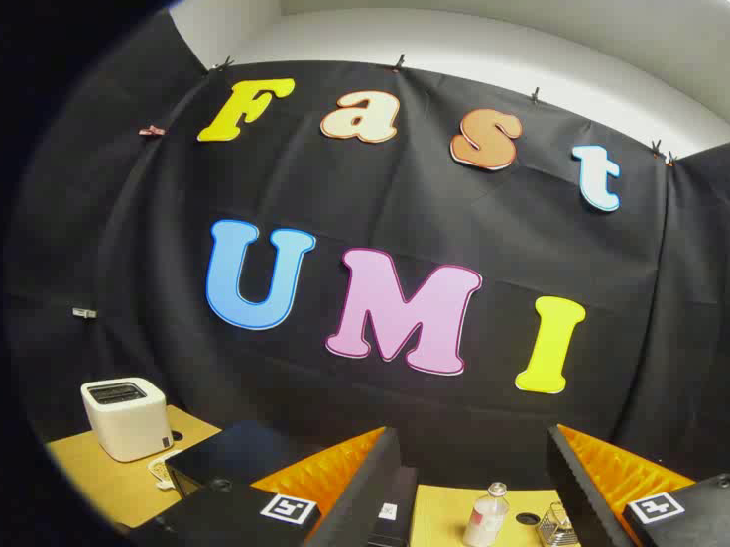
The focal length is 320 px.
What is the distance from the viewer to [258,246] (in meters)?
0.875

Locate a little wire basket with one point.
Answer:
(556, 526)

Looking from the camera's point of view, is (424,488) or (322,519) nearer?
(322,519)

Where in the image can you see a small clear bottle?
[486, 515]

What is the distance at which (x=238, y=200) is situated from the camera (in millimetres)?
906

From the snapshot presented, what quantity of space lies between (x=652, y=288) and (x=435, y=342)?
0.712 m

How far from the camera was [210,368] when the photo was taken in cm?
85.7

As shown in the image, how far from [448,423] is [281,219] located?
0.767 meters

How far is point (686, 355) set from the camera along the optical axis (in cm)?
54.4

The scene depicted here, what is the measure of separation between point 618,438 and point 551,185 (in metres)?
0.943

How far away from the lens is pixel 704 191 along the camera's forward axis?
0.585 m

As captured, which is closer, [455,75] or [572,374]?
[572,374]

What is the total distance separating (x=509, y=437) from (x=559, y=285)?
20.09 inches

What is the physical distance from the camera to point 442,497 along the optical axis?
57.7 centimetres

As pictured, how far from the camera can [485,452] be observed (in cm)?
71.5

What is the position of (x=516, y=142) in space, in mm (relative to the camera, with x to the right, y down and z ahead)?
(411, -463, 819)

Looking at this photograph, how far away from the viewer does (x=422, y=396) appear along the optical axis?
76.6 centimetres

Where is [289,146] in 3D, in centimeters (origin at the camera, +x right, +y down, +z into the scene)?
(-25.7, -43.2, 90.4)

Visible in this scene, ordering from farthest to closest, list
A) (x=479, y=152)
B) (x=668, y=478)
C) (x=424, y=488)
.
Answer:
(x=479, y=152)
(x=424, y=488)
(x=668, y=478)
